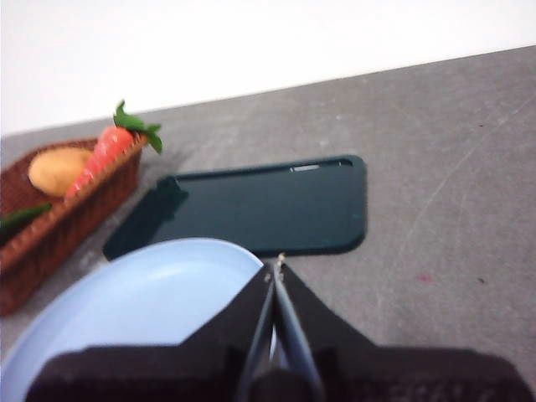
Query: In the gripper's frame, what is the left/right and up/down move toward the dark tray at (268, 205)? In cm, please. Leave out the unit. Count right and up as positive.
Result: [-0.7, -7.8]
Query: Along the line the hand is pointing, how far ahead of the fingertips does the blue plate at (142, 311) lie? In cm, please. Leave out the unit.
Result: 15.5
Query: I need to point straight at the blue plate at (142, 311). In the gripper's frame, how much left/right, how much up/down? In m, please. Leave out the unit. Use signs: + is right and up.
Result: [-0.110, -0.127]
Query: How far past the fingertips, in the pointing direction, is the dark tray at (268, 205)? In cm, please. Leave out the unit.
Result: 26.5
